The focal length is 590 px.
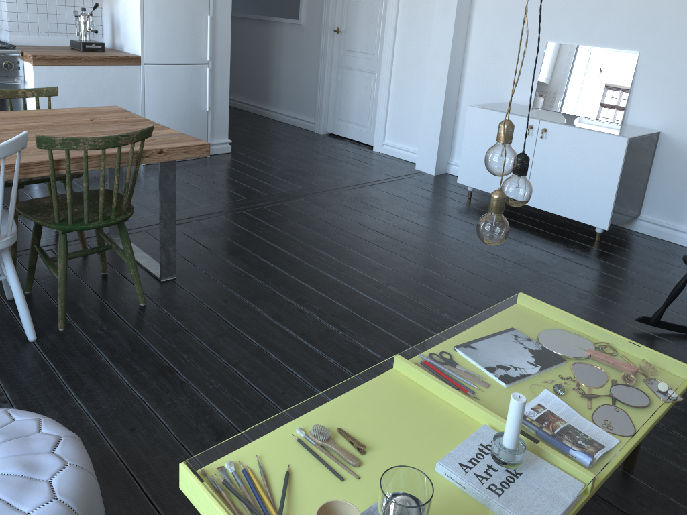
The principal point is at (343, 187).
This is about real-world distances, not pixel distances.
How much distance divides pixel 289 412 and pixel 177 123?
5.19 metres

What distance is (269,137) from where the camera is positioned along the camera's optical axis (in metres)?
6.21

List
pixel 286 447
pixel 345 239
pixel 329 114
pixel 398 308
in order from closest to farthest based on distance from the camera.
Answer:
pixel 398 308, pixel 345 239, pixel 329 114, pixel 286 447

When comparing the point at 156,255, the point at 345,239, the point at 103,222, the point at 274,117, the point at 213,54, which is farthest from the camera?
the point at 274,117

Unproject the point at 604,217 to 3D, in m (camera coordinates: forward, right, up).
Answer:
(3.84, 1.70, -0.20)

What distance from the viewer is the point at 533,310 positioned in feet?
28.0

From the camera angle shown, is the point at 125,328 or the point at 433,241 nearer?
the point at 125,328

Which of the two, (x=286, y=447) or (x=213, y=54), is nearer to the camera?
(x=213, y=54)

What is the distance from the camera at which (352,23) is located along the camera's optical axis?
6076 millimetres

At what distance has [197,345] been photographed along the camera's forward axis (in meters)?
2.41

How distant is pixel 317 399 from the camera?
27.9 ft

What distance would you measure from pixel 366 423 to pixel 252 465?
5.96 feet

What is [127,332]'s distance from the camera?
246cm

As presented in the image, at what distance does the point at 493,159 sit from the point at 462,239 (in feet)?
8.26

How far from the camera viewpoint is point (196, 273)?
3.02m

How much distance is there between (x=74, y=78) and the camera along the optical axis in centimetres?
429

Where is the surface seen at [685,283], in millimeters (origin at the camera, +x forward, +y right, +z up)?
(2722, 1578, -444)

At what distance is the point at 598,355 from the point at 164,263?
313 inches

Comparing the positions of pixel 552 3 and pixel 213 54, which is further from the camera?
pixel 213 54

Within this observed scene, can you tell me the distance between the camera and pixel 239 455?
875 cm

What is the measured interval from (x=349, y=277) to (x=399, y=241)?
65 centimetres

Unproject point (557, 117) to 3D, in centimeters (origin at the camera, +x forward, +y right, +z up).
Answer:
(639, 231, 76)

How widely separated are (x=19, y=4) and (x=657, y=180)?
16.0ft
